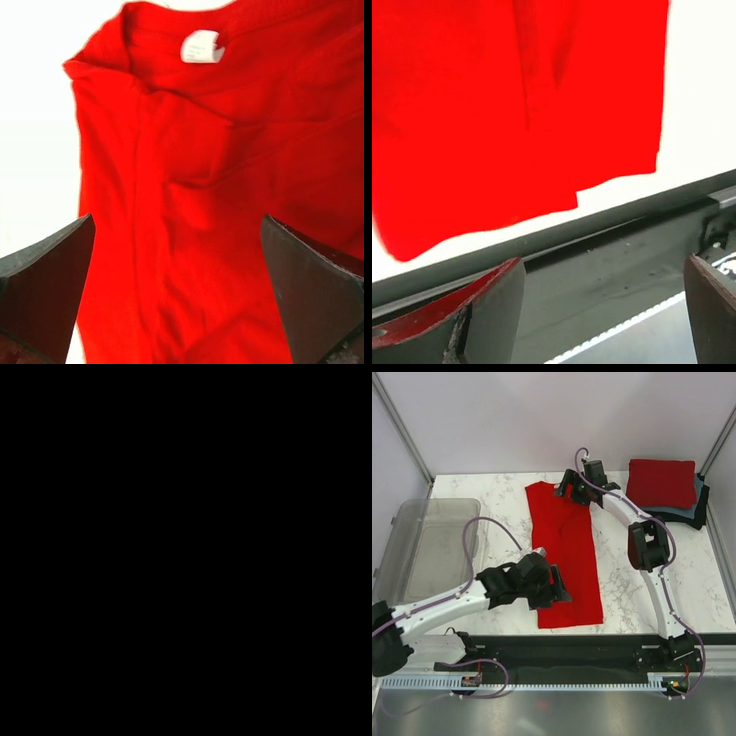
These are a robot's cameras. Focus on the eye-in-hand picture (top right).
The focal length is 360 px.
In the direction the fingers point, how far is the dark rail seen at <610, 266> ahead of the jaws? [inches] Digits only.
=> 4.2
